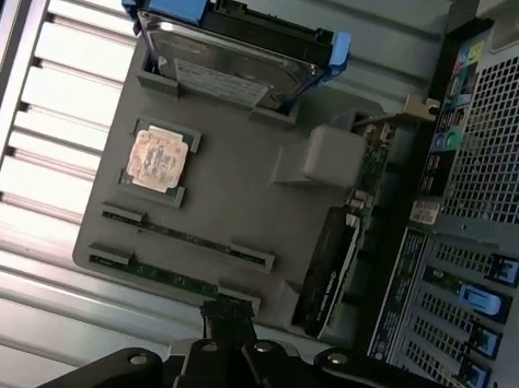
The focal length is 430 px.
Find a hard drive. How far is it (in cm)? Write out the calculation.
Position in the image: (230, 53)
Edges: (129, 14), (322, 82)
Size in pixels = √((322 − 129)² + (82 − 14)²) = 205 px
Actual size ≈ 11.0 cm
Distance from the camera = focal length × actual size / size in pixels = 430 × 11.0 / 205 = 23.1 cm
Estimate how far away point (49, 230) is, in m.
0.370
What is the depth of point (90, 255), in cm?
34.2
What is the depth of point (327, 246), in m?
0.309
